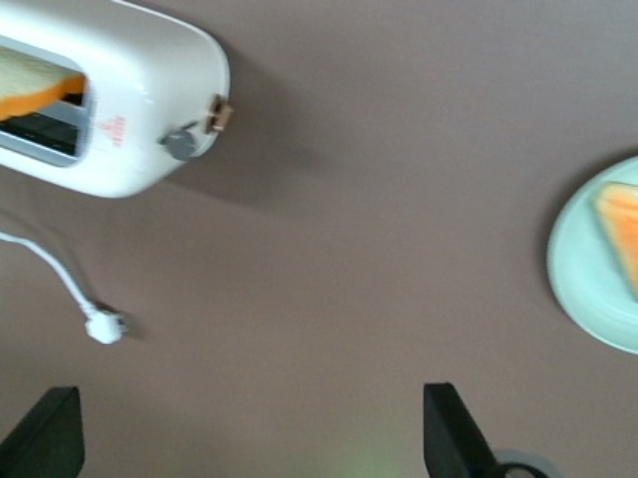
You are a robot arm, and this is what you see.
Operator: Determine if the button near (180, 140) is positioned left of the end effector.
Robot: Yes
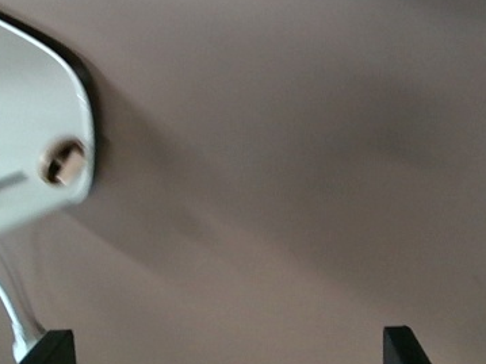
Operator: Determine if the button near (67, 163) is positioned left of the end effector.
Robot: Yes
